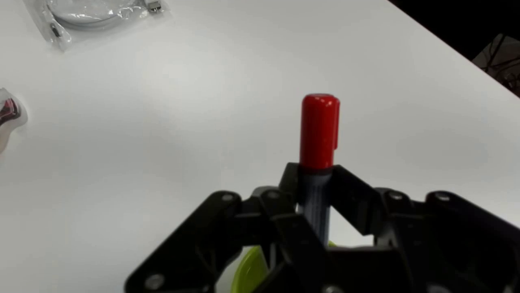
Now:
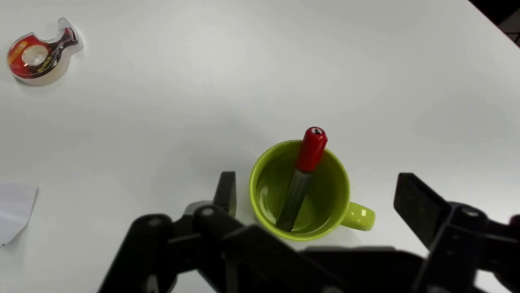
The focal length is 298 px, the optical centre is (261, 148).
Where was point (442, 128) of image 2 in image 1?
[448, 185]
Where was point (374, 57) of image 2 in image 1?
[362, 111]
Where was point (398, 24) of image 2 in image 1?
[382, 73]
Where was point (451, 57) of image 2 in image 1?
[443, 105]
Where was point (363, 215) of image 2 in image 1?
out of view
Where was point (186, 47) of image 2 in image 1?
[151, 112]
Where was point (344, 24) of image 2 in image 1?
[325, 76]
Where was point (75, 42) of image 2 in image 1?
[16, 116]
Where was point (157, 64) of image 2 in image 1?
[116, 134]
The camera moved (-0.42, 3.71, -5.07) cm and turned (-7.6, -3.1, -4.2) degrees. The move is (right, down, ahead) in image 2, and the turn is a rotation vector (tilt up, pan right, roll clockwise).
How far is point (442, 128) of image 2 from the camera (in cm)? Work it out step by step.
In image 1: (448, 185)
Lens distortion: small
Corrected for the turn = (448, 185) rotated by (7.6, 3.1, 4.2) degrees = (467, 160)
Shift in y = 160 - 128 = 32 px
Pixels from centre = 160 - 148 = 12 px
Depth = (focal length * move down - pixels from centre * move ahead) / shift = (298 * 3.71 - 12 * (-5.07)) / 32 = (1105.58 - (-60.84)) / 32 = 1166.42 / 32 = 36.5 cm
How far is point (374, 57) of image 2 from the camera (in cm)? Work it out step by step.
In image 1: (362, 111)
Lens distortion: small
Corrected for the turn = (362, 111) rotated by (7.6, 3.1, 4.2) degrees = (387, 77)
Shift in y = 77 - 57 = 20 px
Pixels from centre = 77 - 148 = -71 px
Depth = (focal length * move down - pixels from centre * move ahead) / shift = (298 * 3.71 - (-71) * (-5.07)) / 20 = (1105.58 - 359.97) / 20 = 745.61 / 20 = 37.3 cm
